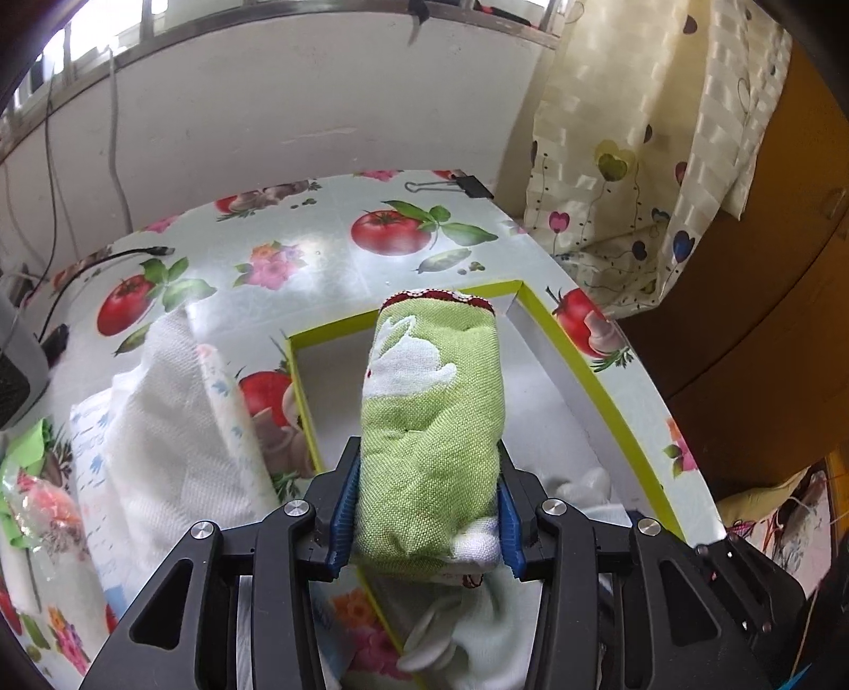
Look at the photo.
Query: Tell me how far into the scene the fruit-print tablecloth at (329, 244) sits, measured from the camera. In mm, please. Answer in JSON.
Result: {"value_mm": 243}
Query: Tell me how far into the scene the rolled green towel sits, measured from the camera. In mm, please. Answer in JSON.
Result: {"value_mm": 98}
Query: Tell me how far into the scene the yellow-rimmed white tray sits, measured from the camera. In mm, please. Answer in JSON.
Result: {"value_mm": 172}
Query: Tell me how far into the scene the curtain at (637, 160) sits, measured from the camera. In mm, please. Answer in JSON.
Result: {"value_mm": 365}
